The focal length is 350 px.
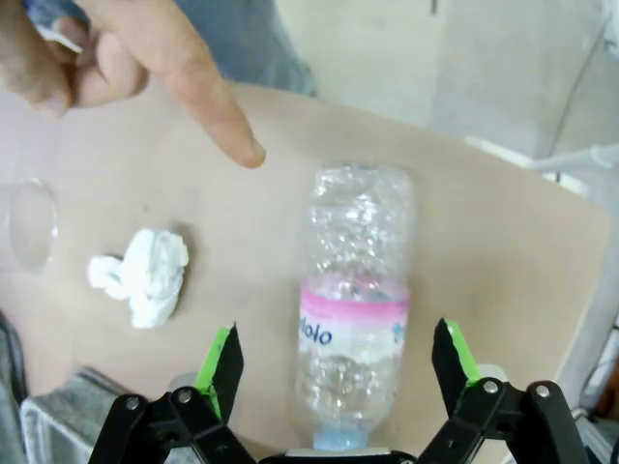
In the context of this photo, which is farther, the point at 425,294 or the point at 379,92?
the point at 379,92

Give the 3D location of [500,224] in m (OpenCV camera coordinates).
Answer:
(0.112, -0.010, 0.186)

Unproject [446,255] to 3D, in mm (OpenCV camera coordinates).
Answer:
(79, 8, 194)

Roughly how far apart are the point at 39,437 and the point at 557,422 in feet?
1.137

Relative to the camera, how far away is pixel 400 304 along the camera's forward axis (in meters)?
0.163

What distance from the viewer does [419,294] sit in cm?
19.8

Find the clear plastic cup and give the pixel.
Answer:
(24, 227)

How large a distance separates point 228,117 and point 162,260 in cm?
10.4

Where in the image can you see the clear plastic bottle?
[360,227]

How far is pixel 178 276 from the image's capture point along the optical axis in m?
0.211

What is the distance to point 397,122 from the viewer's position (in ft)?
0.628

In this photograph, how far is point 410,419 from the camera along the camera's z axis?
20.6cm

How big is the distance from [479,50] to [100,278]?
1194 mm

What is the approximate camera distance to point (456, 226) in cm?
19.1

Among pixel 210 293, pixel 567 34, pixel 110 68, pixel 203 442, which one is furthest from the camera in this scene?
pixel 567 34

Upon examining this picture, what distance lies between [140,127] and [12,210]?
0.181 meters

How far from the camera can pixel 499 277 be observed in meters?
0.189

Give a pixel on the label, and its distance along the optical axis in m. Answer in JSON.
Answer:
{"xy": [353, 324], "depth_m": 0.156}

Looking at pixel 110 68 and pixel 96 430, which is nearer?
pixel 110 68

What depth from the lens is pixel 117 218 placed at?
23.1cm
